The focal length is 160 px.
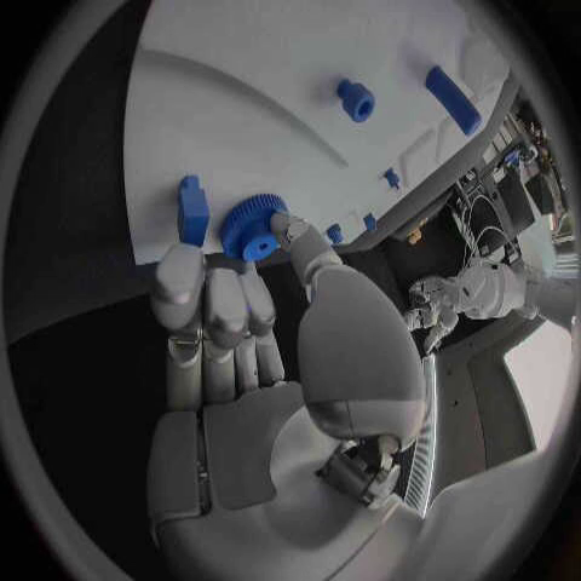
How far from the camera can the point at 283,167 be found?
0.325 ft

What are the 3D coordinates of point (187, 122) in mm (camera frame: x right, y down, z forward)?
(-42, -58, 48)

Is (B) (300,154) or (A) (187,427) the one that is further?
(B) (300,154)

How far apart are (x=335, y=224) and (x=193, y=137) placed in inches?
7.93

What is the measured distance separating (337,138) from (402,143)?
0.298 feet

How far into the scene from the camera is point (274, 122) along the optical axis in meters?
0.068

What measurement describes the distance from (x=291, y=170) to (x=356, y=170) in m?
0.074

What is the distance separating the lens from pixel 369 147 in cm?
10.8

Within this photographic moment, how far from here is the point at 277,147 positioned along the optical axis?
0.083 metres

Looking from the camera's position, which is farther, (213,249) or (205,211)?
(213,249)

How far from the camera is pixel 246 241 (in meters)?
0.118

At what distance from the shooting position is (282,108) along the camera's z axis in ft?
0.204

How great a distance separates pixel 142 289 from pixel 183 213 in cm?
12.7

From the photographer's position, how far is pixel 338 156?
109 mm

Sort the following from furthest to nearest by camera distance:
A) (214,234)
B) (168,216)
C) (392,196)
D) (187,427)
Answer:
(392,196)
(214,234)
(168,216)
(187,427)

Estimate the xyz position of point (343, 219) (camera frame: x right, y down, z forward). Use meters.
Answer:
(0.084, -0.083, 0.223)

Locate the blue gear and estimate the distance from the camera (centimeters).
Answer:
[252, 226], 11.5 centimeters

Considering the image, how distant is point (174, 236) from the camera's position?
0.100 m
